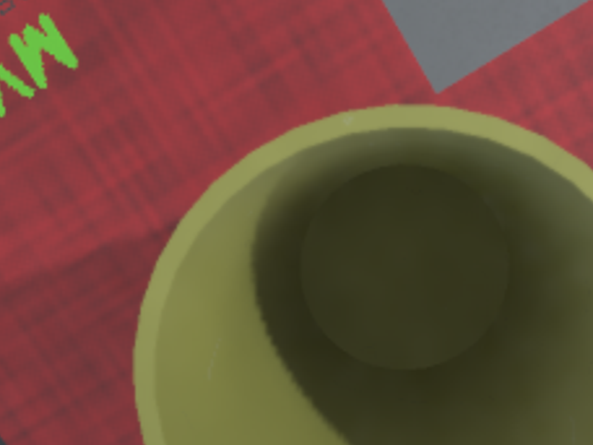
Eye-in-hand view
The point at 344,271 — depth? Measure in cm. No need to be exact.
Maybe 22 cm.
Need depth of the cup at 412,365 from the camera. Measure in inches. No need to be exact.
Roughly 9 in from the viewpoint.
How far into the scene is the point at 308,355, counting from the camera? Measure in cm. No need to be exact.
21 cm.
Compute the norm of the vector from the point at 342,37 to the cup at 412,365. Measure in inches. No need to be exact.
Close to 3 in.
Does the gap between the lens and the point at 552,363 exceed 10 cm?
yep
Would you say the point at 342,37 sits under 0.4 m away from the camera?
yep
